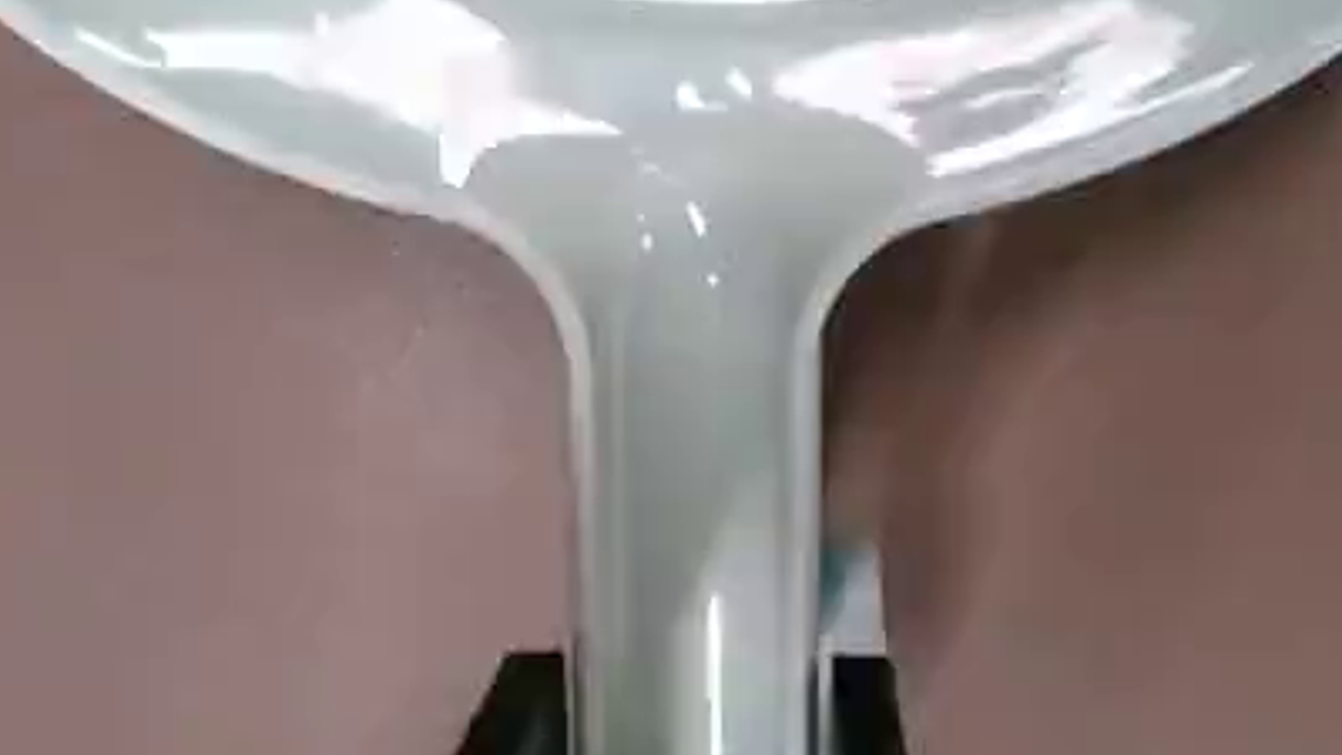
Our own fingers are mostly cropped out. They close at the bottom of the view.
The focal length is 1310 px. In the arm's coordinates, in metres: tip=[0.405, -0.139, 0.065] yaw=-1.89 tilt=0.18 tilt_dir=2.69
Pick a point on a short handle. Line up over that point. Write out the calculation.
Short handle: at (699, 585)
Where the gripper would land: (702, 722)
Gap right in the picture: about 0.001 m
Gap up in the picture: about 0.022 m
Picture right, in the arm's axes = (cos(yaw), sin(yaw)) = (cos(-1.89), sin(-1.89)) = (-0.314, -0.949)
Picture up, in the arm's axes = (-sin(yaw), cos(yaw)) = (0.949, -0.314)
Move = gap right * picture right + gap up * picture up = 0.001 * (-0.314, -0.949) + 0.022 * (0.949, -0.314) = (0.021, -0.008) m
Target = tip + move = (0.405, -0.139) + (0.021, -0.008) = (0.426, -0.147) m
Length of the move = sqrt(0.021^2 + (-0.008)^2) = 0.022 m
Lined up to begin with (within 0.02 m)? 0.022 >= 0.02, so no
